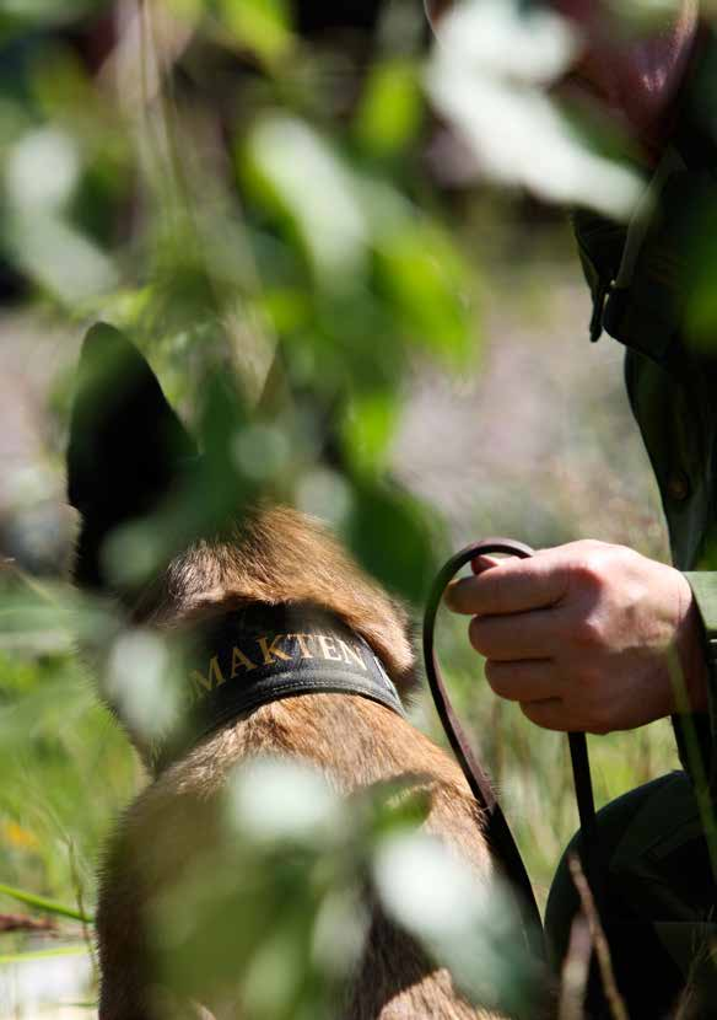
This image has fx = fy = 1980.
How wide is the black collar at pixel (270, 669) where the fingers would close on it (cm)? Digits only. 4.4
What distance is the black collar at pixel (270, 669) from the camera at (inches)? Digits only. 34.9
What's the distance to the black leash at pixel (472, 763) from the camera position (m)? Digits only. 0.922
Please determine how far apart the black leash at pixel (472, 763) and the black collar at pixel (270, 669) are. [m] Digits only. 0.110
